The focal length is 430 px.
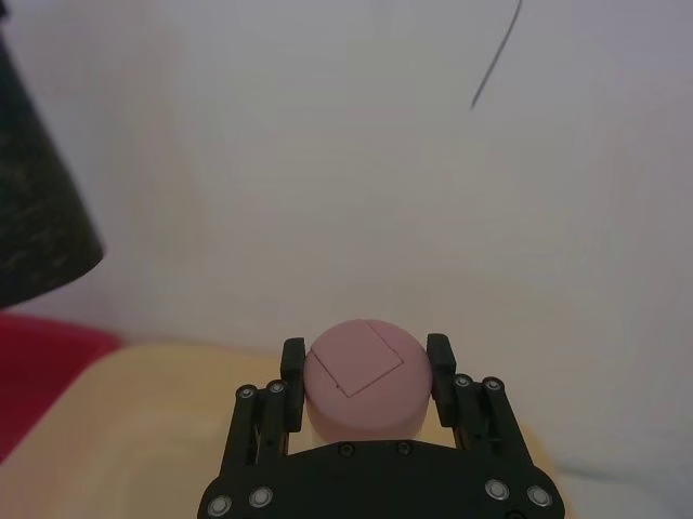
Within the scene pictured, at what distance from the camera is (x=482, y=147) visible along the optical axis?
0.279m

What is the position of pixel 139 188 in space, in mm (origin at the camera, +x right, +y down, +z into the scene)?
(-147, -51, 304)

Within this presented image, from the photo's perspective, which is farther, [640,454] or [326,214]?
[640,454]

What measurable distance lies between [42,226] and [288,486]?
16.3 centimetres

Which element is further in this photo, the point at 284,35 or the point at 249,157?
the point at 249,157

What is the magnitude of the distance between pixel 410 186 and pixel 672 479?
0.350m

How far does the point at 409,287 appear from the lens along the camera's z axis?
0.330m

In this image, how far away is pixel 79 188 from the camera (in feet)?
1.005

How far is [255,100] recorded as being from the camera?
27.4cm

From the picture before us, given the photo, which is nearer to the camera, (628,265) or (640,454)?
(628,265)

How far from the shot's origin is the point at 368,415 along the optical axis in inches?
5.88

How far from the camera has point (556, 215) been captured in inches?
11.59

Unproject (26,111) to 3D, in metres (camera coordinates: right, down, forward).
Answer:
(-0.132, -0.062, 0.176)

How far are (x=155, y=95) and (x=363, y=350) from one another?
0.221 metres

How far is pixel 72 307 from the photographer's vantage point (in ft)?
1.165

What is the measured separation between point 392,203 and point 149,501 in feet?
0.917

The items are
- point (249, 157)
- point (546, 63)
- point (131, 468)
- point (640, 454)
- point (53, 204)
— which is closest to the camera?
point (53, 204)

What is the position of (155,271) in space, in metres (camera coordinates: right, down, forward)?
(-0.149, 0.010, 0.336)

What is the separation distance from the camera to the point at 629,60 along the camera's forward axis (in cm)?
24.8

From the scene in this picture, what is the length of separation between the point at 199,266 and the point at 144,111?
0.384 feet

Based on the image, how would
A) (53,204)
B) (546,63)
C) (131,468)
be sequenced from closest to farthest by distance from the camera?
1. (53,204)
2. (546,63)
3. (131,468)

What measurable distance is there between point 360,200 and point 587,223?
15.9 cm

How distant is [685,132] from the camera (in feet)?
0.863
